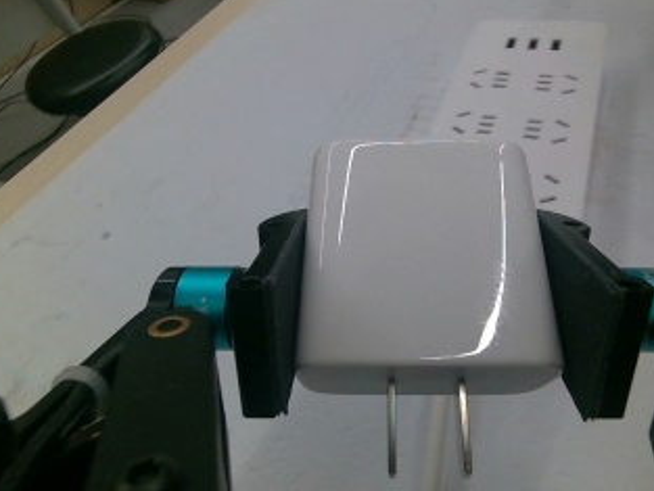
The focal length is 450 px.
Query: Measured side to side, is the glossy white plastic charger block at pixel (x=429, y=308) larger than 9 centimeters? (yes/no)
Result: no
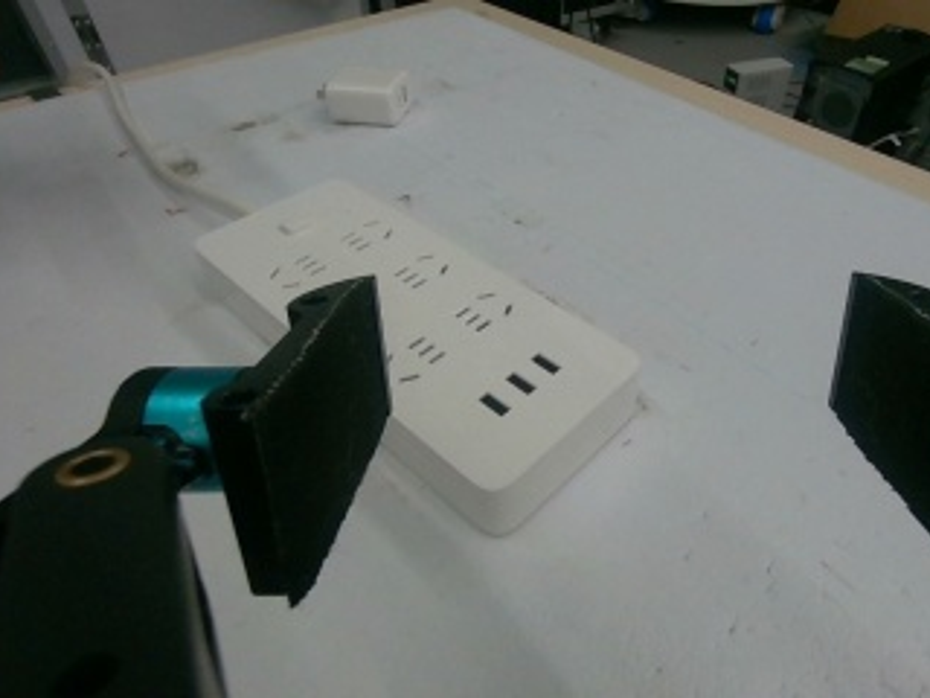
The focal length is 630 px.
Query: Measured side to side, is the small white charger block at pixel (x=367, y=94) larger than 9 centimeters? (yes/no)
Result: no
